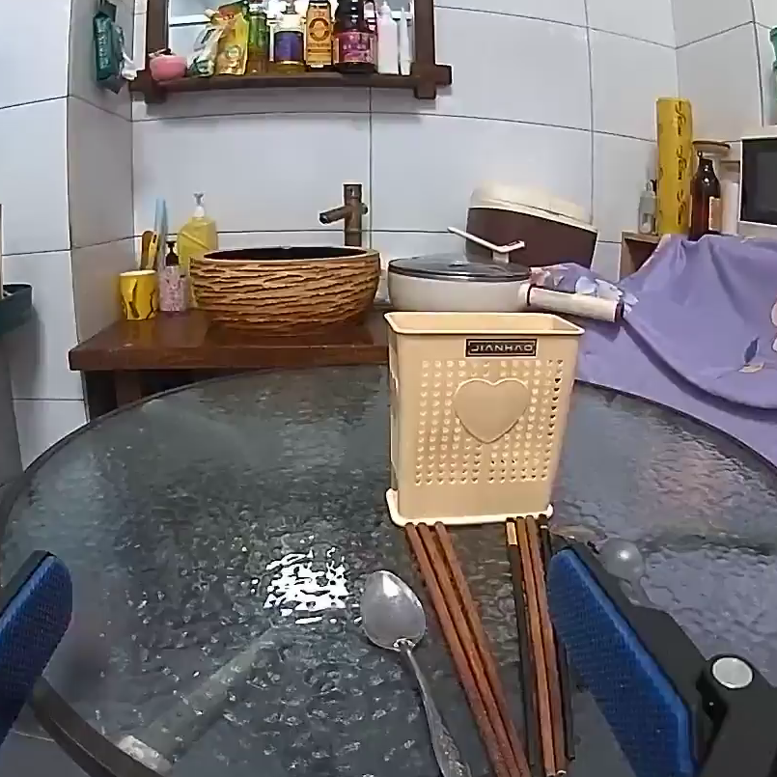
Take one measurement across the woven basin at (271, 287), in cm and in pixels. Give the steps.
Real span ≈ 34.6 cm
Opposite edges: (193, 289), (375, 289)
Span in the image = 375 − 193 = 182 px
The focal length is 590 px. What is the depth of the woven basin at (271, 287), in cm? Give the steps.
Distance = focal length × real span ÷ span in the image = 590 × 34.6 ÷ 182 = 112.2 cm
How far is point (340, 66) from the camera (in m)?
1.210
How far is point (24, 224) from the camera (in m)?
1.018
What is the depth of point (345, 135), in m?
1.350
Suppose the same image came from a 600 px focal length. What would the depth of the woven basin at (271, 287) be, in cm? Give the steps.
Distance = focal length × real span ÷ span in the image = 600 × 34.6 ÷ 182 = 114.1 cm
